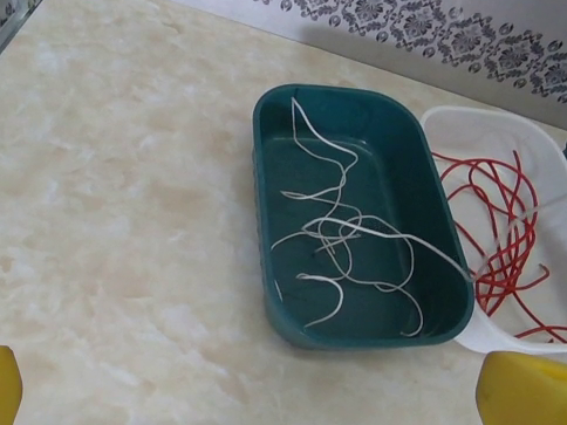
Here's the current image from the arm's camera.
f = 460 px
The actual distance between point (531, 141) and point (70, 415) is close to 0.503m.
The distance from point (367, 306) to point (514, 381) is 0.327m.
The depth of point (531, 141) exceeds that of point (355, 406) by 0.139m.
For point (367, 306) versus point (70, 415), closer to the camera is point (70, 415).
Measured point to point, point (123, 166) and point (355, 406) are 0.286m apart.
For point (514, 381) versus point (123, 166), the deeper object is point (123, 166).
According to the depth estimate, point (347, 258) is 0.428m from the camera.
